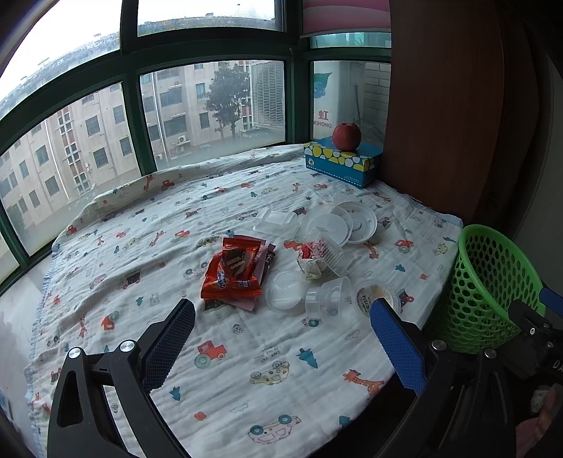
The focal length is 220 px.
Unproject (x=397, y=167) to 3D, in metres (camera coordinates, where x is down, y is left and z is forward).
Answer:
(-0.196, -0.317, 0.505)

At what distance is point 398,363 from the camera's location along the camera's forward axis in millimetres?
71

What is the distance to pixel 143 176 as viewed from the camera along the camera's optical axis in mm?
579

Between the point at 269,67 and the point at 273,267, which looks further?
the point at 269,67

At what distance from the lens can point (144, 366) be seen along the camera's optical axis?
5.6 centimetres

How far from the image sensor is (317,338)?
25.1 centimetres

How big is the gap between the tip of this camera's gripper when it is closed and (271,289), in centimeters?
18.4

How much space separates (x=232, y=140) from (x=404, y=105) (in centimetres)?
60.2

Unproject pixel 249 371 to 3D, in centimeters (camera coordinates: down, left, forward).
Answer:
(15.5, 3.7, 22.1)

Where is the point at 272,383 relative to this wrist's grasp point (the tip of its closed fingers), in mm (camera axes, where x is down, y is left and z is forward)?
(129, 9, 77)

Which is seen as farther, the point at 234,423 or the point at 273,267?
the point at 273,267

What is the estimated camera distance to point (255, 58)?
0.57m

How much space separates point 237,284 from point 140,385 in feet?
0.80

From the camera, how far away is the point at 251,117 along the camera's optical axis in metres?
0.74

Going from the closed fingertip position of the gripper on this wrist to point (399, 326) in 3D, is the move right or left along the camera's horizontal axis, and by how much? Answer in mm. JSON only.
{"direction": "right", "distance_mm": 51}

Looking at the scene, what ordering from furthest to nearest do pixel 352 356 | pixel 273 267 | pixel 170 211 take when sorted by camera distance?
pixel 170 211 > pixel 273 267 > pixel 352 356

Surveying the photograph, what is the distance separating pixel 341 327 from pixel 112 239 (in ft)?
1.82

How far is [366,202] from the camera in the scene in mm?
499

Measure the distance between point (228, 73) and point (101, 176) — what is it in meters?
0.55

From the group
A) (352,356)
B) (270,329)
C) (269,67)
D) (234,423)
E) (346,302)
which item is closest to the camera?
(234,423)

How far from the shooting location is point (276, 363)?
227mm

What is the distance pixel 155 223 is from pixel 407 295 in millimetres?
555

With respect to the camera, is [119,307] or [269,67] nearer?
[119,307]

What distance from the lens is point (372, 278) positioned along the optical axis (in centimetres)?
31.8

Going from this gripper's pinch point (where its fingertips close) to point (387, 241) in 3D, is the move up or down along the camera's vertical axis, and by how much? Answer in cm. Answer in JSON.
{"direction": "up", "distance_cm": 3.1}

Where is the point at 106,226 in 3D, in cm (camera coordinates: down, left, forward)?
(-4.0, 51.3, 48.2)

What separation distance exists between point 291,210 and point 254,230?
0.335ft
